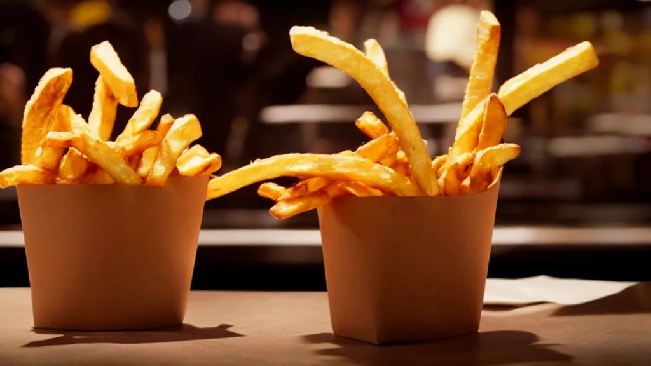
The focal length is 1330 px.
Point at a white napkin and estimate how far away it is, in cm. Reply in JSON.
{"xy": [547, 291], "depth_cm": 77.4}
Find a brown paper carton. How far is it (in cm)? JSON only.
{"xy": [110, 253], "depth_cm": 65.8}
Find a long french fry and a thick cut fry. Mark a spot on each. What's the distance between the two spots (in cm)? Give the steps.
Long french fry: pixel (376, 90), depth ≈ 62.0 cm
Thick cut fry: pixel (315, 169), depth ≈ 61.0 cm
Difference across the image ≈ 4.7 cm
Depth difference = 62.0 − 61.0 = 1.0 cm
Distance = √(difference across the image² + depth difference²) = √(4.7² + 1.0²) = 4.8 cm
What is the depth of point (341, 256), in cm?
63.5
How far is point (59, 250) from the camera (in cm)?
66.0
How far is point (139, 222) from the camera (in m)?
0.66
